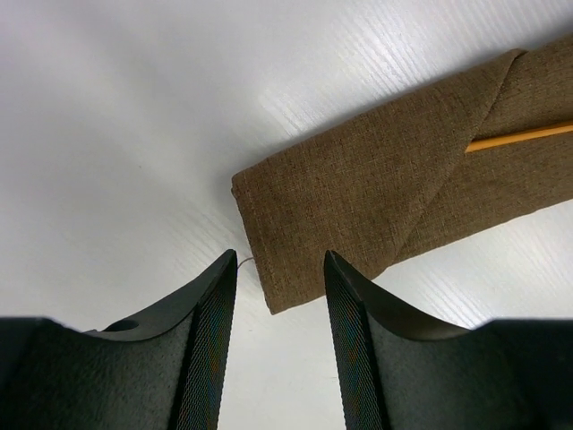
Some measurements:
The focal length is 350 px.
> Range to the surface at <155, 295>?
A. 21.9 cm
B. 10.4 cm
A. 21.9 cm
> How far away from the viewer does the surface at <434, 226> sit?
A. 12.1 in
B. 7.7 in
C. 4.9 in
B. 7.7 in
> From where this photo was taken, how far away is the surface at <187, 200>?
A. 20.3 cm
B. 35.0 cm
A. 20.3 cm
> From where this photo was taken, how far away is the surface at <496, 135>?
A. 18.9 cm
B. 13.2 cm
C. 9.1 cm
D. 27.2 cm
A. 18.9 cm
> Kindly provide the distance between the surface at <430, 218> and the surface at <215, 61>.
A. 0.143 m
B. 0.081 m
A. 0.143 m
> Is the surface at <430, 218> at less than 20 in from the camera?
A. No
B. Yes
B. Yes
